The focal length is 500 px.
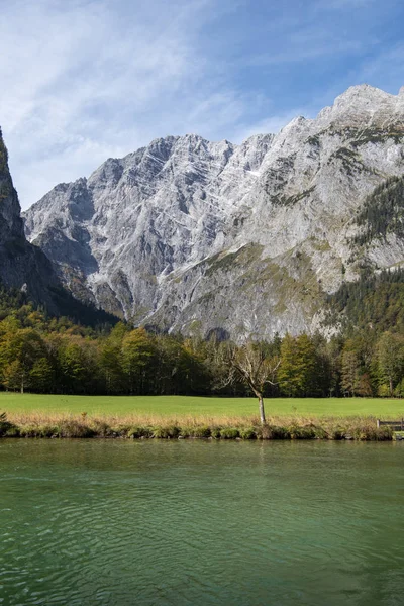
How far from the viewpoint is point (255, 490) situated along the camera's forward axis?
87.4 feet

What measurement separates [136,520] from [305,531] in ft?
22.4

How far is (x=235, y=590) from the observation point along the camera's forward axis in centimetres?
1399

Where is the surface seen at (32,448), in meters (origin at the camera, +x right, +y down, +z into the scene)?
(-13.62, 11.75, 40.56)

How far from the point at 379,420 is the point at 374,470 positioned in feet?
71.6

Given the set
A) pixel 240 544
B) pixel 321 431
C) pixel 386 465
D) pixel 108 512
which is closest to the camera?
pixel 240 544

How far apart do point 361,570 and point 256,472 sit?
1632cm

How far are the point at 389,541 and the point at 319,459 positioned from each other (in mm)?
19602

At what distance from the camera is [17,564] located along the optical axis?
51.8ft

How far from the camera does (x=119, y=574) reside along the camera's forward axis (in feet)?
49.6

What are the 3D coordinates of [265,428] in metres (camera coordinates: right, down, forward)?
(6.23, 12.40, 49.69)

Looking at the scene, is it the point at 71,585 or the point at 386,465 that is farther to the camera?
the point at 386,465

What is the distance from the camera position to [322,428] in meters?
51.2

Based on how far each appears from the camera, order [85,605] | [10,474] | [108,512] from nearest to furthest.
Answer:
1. [85,605]
2. [108,512]
3. [10,474]

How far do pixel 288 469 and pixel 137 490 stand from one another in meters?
11.4

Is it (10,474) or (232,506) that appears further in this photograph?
(10,474)

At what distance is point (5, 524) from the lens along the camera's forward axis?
19.6m

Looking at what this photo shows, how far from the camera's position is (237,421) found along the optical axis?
53344 millimetres

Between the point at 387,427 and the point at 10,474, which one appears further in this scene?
the point at 387,427

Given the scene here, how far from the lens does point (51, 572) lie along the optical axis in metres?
15.1

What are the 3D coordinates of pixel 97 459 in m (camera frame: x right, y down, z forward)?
(-7.48, 11.17, 36.06)

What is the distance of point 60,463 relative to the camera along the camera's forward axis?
33.8m

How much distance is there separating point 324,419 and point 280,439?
9.50 metres
